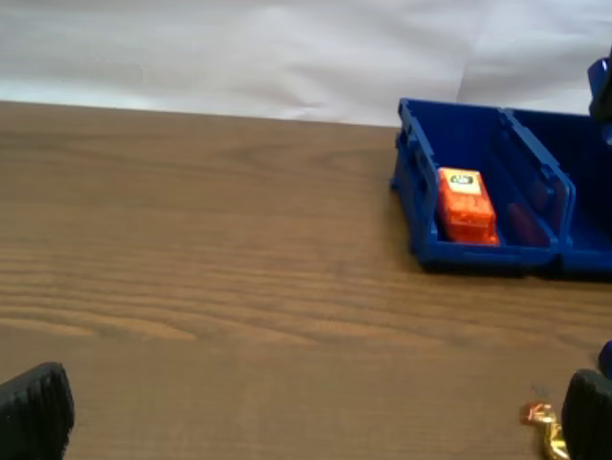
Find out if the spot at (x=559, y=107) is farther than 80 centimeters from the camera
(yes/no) no
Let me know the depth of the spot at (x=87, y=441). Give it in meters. The spot at (x=87, y=441) sits about 0.261 meters away.
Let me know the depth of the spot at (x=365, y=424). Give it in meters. That's 0.283 meters.
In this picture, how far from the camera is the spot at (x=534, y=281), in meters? 0.398 meters.
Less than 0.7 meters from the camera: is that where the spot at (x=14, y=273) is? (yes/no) yes
